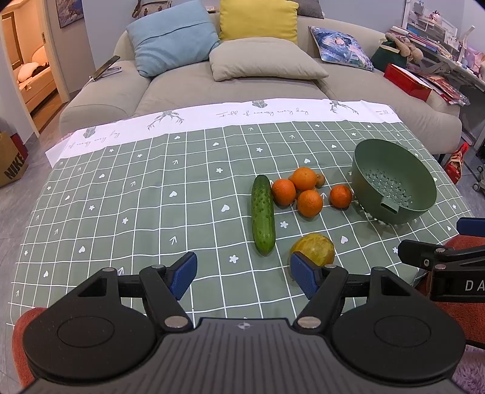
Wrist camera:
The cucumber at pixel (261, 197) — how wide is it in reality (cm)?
3.4 centimeters.
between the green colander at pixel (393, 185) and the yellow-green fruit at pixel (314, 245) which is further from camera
The green colander.
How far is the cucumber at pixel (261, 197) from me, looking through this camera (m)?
0.369 meters.
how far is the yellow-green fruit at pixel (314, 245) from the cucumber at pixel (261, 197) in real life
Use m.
0.124 meters.
